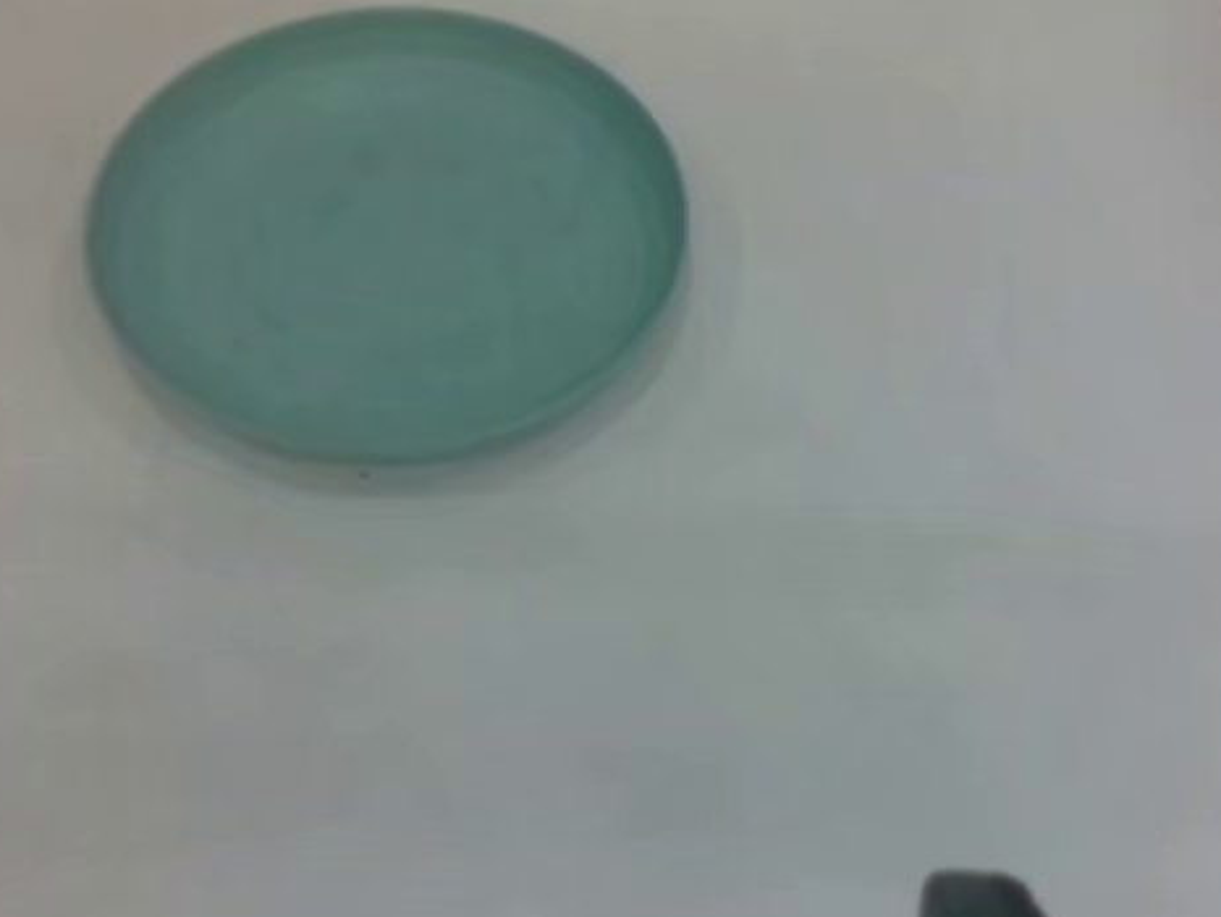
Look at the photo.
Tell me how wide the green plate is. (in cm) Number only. 20
